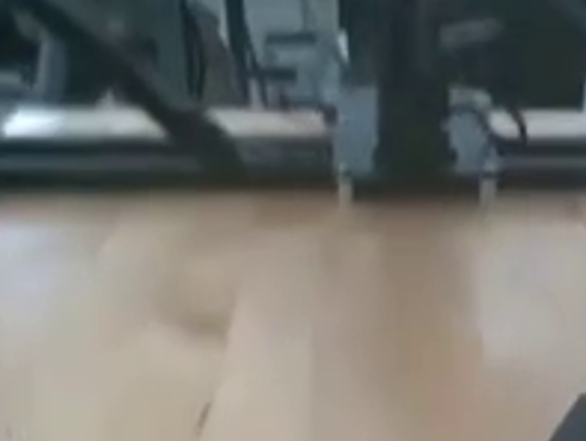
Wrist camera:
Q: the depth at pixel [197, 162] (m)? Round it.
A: Looks like 0.75 m.
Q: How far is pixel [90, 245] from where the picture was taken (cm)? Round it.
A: Pixel [90, 245] sits about 67 cm away.
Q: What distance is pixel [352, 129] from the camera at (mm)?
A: The camera is 743 mm from pixel [352, 129].
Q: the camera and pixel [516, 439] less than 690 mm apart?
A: yep
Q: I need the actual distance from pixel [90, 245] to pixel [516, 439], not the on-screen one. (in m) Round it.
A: About 0.33 m, straight-line.
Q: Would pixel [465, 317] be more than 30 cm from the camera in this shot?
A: yep
